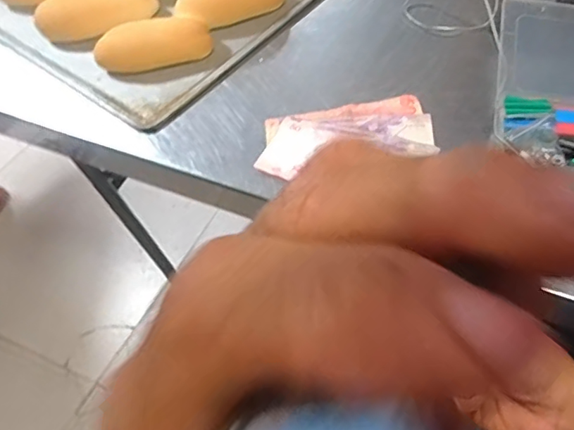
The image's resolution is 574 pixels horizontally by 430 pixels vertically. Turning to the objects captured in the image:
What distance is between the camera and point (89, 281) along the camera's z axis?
1343mm

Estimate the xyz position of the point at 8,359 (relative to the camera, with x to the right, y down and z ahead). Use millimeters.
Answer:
(-552, 286, 1273)

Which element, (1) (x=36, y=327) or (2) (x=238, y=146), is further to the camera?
(1) (x=36, y=327)

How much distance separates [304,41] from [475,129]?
234 mm

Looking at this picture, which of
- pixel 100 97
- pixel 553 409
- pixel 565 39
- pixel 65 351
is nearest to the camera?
pixel 553 409

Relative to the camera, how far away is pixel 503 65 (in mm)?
503

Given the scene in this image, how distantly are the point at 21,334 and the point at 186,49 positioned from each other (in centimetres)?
94.3

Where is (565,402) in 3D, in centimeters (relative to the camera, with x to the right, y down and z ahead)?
(17.4, 11.8, 31.5)

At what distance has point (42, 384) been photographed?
4.023ft

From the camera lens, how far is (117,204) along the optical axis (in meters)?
0.982

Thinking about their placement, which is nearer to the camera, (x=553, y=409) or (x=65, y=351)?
(x=553, y=409)

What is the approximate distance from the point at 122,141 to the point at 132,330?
0.776m

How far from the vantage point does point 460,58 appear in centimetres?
54.1

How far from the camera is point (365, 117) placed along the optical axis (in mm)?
514

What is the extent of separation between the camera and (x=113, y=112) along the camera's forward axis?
22.49 inches

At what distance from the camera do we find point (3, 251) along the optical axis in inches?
55.89

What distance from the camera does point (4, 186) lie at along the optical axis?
148.9 cm

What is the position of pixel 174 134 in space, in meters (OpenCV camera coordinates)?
(-0.106, -0.082, 0.547)

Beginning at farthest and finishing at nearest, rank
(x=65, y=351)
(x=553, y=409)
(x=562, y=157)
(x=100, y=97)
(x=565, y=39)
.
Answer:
(x=65, y=351) > (x=100, y=97) > (x=565, y=39) > (x=562, y=157) > (x=553, y=409)

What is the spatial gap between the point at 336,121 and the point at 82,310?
0.972 metres

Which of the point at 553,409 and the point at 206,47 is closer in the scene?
the point at 553,409

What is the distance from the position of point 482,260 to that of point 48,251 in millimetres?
1201

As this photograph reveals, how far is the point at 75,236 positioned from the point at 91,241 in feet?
0.152
